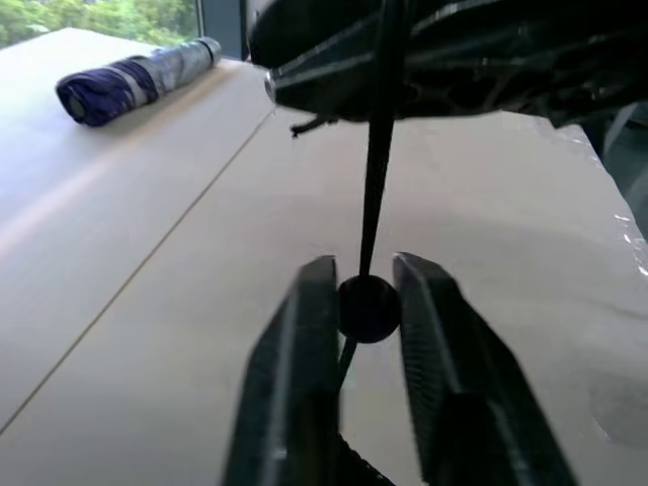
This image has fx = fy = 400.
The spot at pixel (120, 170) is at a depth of 344 millimetres.
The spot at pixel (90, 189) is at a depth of 319 millimetres.
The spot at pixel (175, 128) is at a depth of 412 millimetres.
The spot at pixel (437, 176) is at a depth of 377 millimetres.
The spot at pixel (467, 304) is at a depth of 73 millimetres.
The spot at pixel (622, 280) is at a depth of 290 millimetres.
